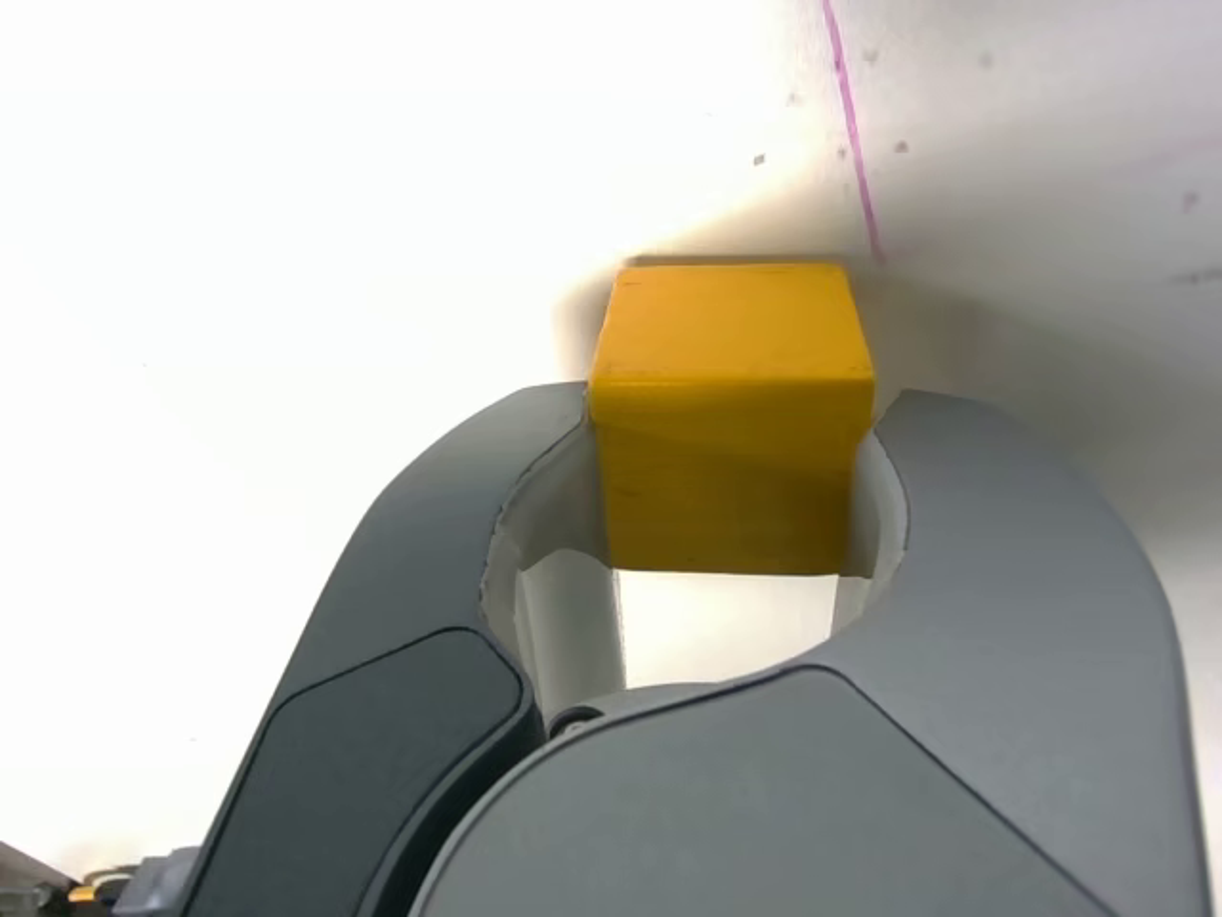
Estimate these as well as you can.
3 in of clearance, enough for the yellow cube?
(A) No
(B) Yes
(B) Yes
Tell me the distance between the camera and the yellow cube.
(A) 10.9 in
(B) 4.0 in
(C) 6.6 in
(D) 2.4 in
(B) 4.0 in
